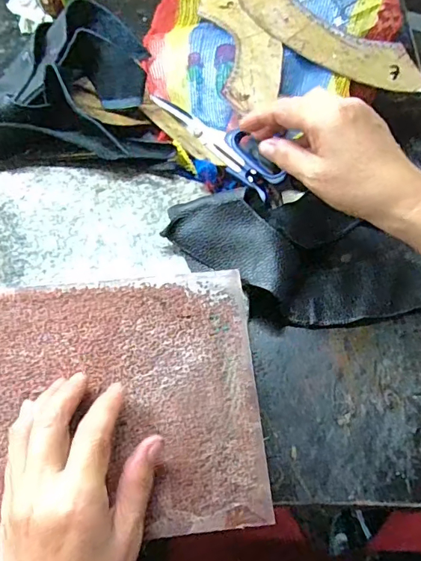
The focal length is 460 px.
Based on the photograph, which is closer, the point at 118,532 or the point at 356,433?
the point at 118,532

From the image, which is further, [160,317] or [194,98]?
[194,98]

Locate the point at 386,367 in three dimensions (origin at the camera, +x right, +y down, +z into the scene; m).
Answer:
(0.141, 0.070, 0.365)

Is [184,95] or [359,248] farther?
[184,95]

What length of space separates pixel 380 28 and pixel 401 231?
0.300 meters

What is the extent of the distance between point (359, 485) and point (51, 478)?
0.210 m

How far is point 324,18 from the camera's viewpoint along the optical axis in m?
0.463

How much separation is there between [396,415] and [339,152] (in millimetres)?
202

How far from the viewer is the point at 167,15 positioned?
1.807ft

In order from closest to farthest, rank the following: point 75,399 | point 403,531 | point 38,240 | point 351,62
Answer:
point 75,399 → point 38,240 → point 351,62 → point 403,531

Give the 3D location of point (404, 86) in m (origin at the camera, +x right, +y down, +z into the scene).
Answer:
(0.183, -0.184, 0.434)

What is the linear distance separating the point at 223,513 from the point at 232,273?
170 millimetres

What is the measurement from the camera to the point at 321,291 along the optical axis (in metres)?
0.394

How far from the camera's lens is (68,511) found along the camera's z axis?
23.9 cm

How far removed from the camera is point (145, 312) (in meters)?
0.348

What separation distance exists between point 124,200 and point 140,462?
237mm

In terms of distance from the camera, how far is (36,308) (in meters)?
0.351

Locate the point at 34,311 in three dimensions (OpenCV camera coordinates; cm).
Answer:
(-13.1, 2.3, 35.1)

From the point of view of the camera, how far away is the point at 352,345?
1.233ft

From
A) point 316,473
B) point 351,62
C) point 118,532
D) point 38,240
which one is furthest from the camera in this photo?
point 351,62

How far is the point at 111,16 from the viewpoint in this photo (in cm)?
47.6

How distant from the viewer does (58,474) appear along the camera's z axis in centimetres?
25.3

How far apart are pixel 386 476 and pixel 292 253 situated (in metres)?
0.180
